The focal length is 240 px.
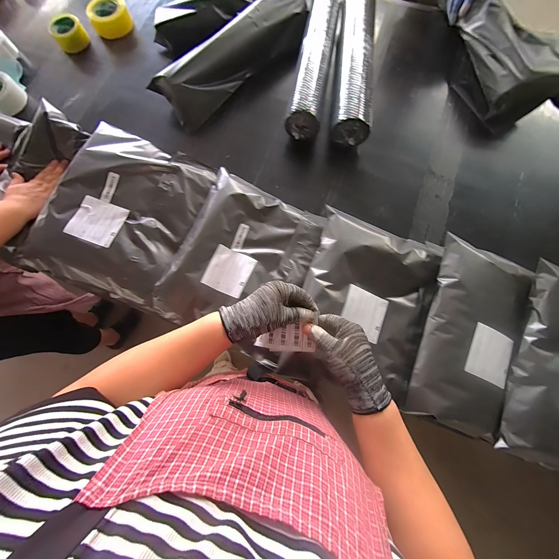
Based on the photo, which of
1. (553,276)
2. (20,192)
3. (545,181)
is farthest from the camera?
(545,181)

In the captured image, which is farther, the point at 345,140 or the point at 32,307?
the point at 32,307

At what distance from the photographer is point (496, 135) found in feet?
2.51

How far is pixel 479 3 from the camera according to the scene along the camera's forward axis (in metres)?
0.72

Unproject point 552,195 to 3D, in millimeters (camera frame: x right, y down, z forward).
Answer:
(758, -232, 673)

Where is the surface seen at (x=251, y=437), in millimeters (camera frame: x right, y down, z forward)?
(-30, 171, 261)

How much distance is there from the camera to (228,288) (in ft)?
1.82

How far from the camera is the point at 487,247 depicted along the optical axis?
627mm

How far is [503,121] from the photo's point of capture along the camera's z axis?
0.73 metres

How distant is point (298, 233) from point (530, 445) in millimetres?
604

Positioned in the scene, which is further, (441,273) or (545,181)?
(545,181)

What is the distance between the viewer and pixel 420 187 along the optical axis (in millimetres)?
685

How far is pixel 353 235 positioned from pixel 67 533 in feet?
1.78

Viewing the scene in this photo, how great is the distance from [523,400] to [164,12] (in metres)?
1.30

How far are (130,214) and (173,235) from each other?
110 millimetres

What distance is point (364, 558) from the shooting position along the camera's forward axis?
0.19 meters

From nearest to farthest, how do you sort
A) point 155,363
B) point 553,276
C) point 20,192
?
point 155,363 → point 553,276 → point 20,192

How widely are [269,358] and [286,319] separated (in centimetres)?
20.8

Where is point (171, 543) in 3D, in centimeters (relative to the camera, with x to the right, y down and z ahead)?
(-7.3, 17.7, 16.3)

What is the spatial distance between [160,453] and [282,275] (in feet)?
1.31

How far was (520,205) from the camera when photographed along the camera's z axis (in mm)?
658

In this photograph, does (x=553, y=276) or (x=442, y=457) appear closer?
(x=553, y=276)

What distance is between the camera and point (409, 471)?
29.2cm
